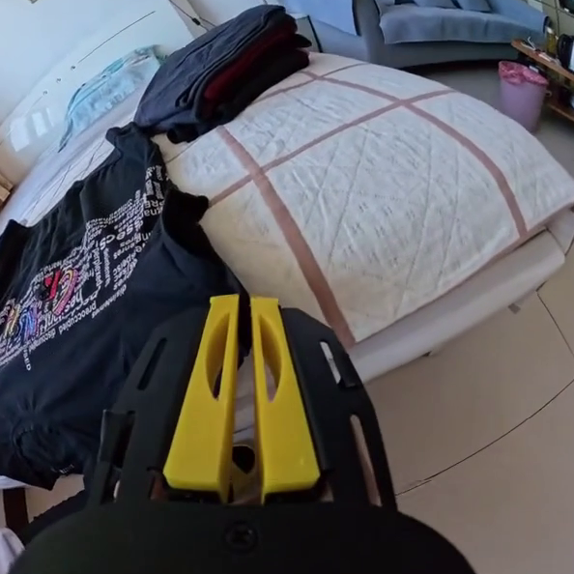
For this image, determine the depth of point (x=229, y=229). approx. 24.5 centimetres
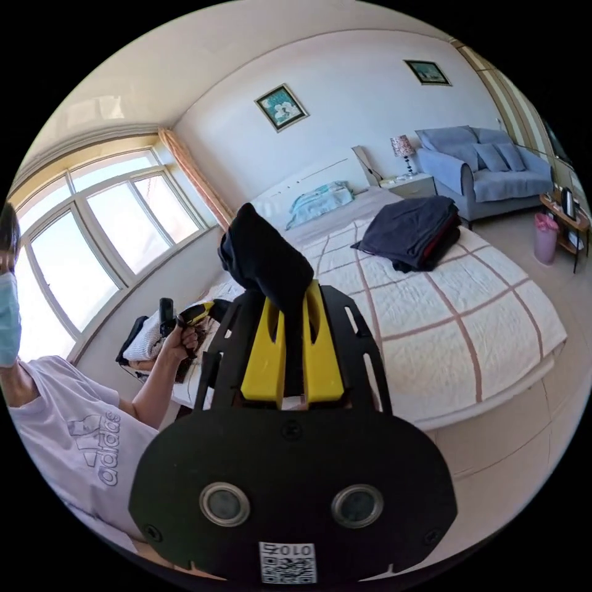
For this image, determine the depth of point (x=308, y=155). approx. 177.0 centimetres
